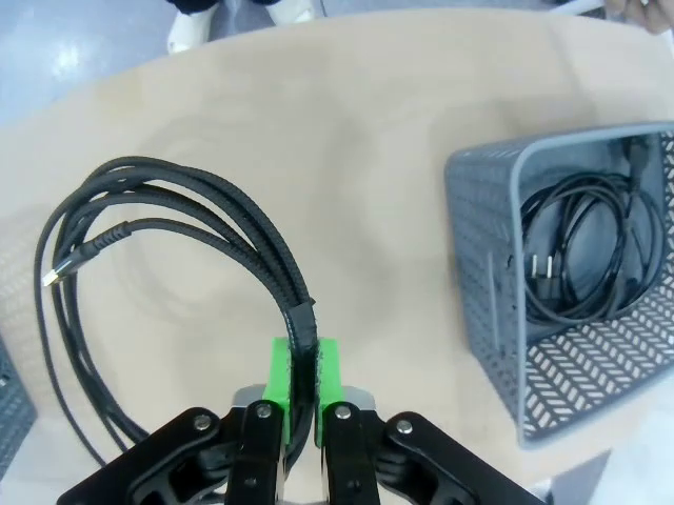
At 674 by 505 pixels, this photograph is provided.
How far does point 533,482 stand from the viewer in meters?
0.441

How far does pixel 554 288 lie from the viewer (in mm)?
301

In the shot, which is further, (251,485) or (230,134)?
(230,134)

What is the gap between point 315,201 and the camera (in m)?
0.299

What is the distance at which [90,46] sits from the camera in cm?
94.3

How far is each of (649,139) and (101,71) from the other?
1.386 meters

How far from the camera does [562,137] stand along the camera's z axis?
6.96 inches

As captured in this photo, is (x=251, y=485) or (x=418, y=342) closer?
(x=251, y=485)

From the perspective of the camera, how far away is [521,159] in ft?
0.580

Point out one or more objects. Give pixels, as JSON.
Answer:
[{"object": "coiled black braided cable", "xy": [159, 226]}]

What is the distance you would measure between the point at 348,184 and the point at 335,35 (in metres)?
0.120

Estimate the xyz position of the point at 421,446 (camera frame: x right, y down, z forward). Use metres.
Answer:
(0.022, 0.048, 0.089)

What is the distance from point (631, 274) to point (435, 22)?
0.336m

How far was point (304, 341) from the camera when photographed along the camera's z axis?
0.451ft

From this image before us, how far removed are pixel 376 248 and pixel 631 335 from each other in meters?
0.284

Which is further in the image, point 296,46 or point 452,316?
point 452,316

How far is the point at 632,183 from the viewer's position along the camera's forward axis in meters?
0.283

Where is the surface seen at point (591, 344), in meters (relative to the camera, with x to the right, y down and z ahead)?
(0.255, 0.084, 0.320)
